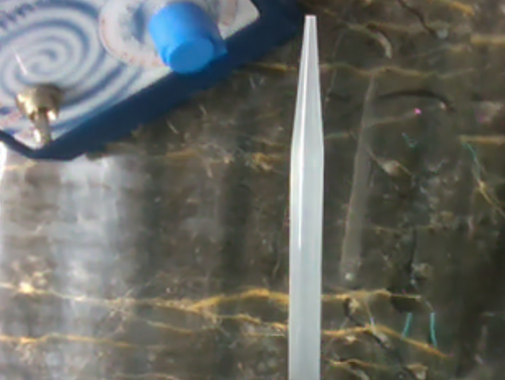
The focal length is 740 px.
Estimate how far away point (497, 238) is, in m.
0.32
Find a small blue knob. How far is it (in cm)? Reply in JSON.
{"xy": [182, 27], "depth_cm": 24.6}
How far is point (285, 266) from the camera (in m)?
0.33
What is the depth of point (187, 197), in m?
0.34
